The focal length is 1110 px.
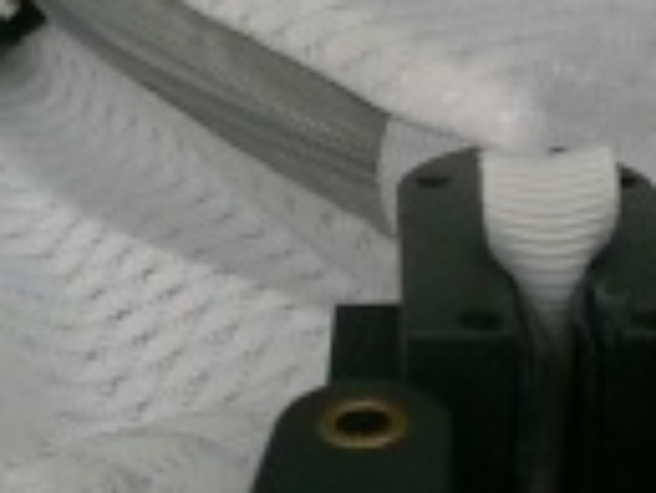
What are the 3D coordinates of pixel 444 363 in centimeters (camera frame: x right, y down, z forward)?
(0.8, 0.8, 7.8)

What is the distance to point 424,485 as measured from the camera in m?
0.066

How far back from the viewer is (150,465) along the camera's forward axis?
0.464ft

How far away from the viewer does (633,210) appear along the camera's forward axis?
0.092 m

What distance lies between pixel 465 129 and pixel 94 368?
0.220 ft

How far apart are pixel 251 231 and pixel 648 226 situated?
9.6 centimetres

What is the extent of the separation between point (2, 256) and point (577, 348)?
119mm

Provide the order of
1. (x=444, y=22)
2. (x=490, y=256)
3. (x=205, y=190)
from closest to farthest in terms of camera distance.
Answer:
1. (x=490, y=256)
2. (x=444, y=22)
3. (x=205, y=190)

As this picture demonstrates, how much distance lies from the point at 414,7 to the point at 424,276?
84 millimetres

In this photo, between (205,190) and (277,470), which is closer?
(277,470)

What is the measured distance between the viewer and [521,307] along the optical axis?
8.6 cm

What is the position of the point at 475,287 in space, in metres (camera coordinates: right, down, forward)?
(0.011, 0.003, 0.083)

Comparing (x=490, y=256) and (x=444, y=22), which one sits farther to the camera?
(x=444, y=22)

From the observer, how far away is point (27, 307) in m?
0.174

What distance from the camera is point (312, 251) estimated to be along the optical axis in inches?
6.84

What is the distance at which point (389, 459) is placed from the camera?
6.9cm

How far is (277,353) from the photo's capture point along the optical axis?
6.47 inches
